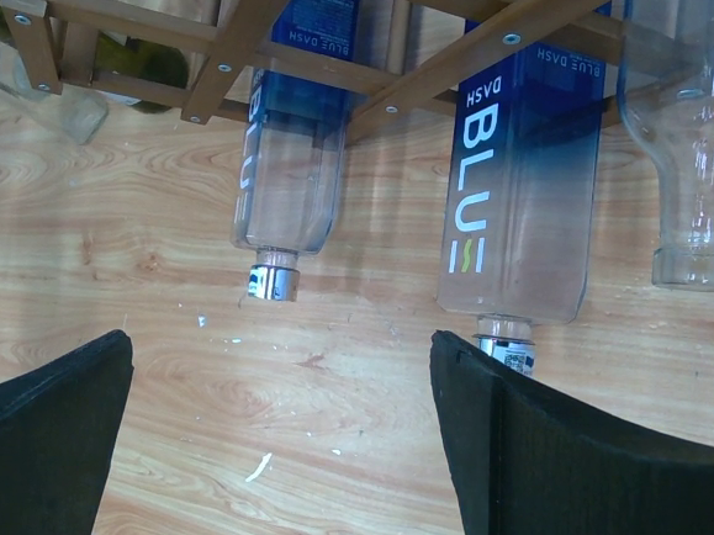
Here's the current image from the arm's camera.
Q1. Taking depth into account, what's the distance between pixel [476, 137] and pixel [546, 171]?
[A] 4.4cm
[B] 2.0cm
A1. A

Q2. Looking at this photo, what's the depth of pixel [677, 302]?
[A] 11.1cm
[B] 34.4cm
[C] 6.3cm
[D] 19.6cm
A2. B

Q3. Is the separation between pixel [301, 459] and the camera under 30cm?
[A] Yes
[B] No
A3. B

